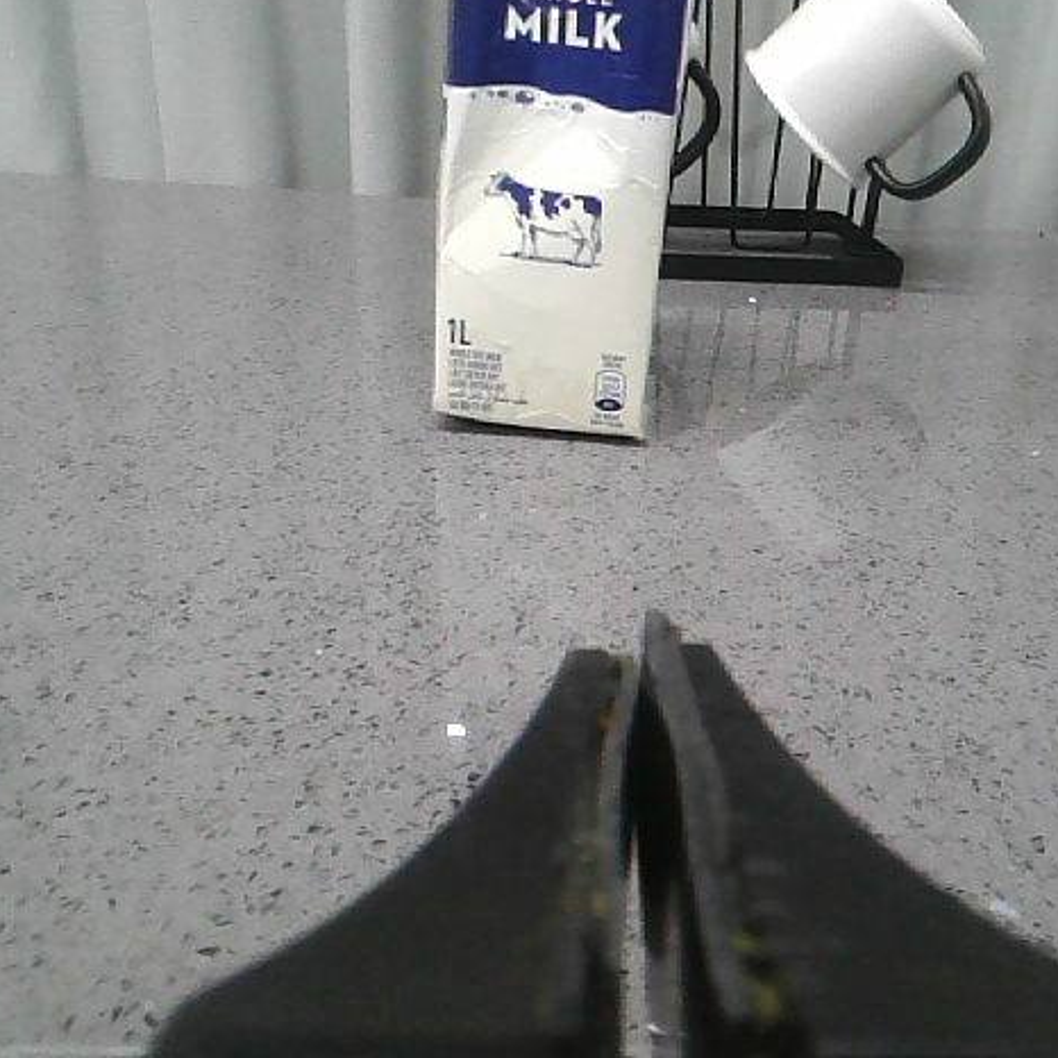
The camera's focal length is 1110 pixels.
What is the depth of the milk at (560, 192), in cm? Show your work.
Physical size ≈ 7.2 cm
Edge pixels: (440, 181), (666, 203)
Size in the image = √((666 − 440)² + (203 − 181)²) = 227 px
Distance from the camera = focal length × physical size / size in the image = 1110 × 7.2 / 227 = 35.2 cm
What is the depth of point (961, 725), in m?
0.253
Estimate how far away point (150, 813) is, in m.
0.212
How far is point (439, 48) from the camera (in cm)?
72.6
